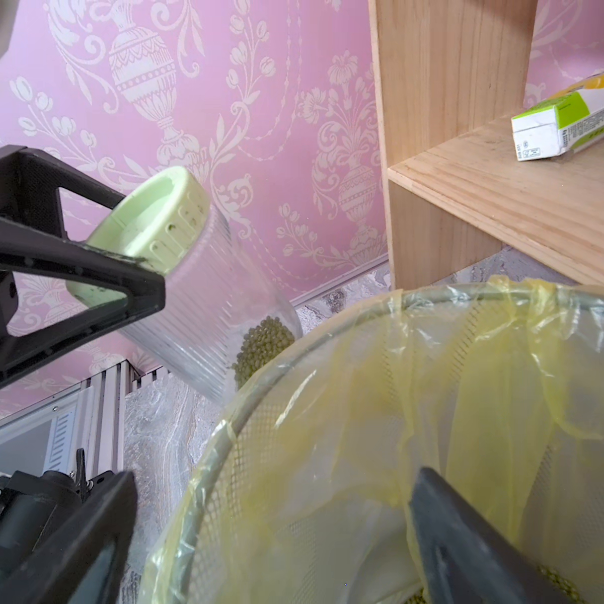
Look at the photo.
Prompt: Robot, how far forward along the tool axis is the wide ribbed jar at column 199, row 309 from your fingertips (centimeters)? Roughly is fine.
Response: 9

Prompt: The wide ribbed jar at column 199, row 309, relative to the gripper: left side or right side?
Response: left

